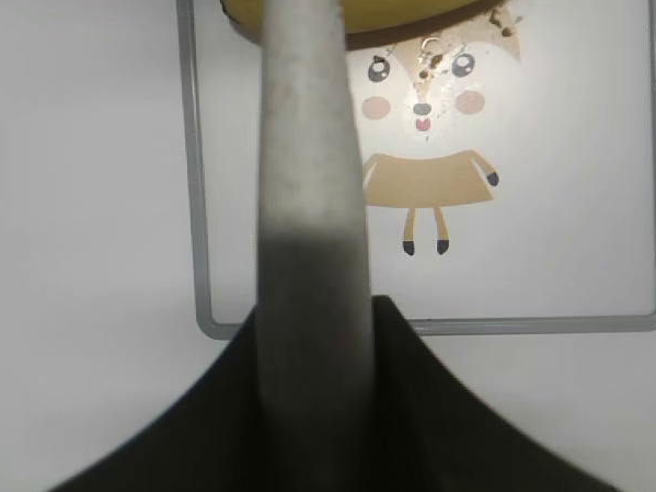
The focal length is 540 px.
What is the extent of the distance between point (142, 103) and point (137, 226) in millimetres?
60

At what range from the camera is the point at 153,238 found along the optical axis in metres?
0.270

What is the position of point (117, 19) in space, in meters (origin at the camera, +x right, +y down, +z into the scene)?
(-0.102, -0.110, 0.259)

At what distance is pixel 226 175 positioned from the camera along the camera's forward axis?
26.0 centimetres

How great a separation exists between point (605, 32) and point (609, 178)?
0.065 metres

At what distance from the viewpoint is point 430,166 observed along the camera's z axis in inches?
9.89

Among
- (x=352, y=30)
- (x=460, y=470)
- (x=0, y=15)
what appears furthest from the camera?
(x=0, y=15)

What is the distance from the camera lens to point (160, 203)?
10.52 inches

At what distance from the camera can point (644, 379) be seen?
257 mm

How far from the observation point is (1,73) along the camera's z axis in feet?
0.878

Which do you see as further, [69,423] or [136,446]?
[69,423]

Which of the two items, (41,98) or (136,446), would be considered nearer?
(136,446)

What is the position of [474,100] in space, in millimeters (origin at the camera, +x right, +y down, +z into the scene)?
(68, -67, 247)

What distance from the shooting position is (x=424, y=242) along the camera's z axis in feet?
0.836

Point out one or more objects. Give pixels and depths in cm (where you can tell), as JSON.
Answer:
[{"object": "banana", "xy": [359, 11], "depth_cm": 22.5}, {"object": "handle", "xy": [306, 132]}]

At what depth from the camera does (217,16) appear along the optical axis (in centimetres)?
25.3

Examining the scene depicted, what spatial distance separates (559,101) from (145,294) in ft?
0.718
